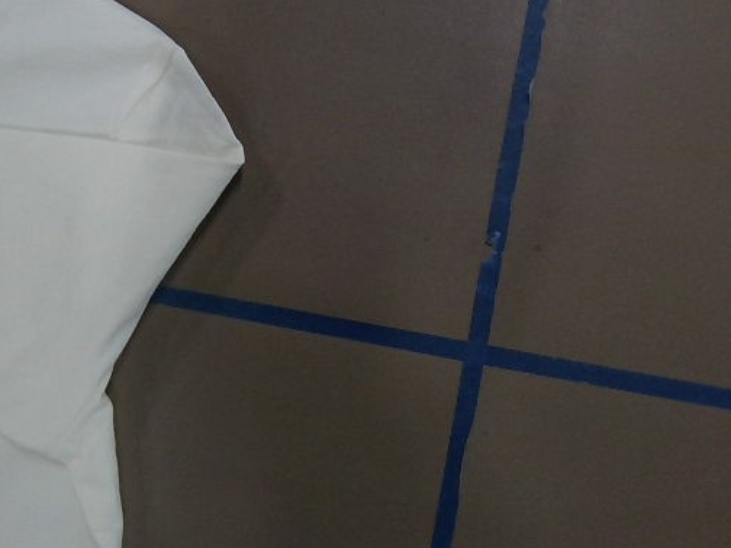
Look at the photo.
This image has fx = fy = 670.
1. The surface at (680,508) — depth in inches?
13.3
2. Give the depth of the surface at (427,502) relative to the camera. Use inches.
13.5
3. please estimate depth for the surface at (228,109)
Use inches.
13.6
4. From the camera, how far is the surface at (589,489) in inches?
13.4
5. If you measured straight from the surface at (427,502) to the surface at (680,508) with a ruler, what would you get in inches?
4.8
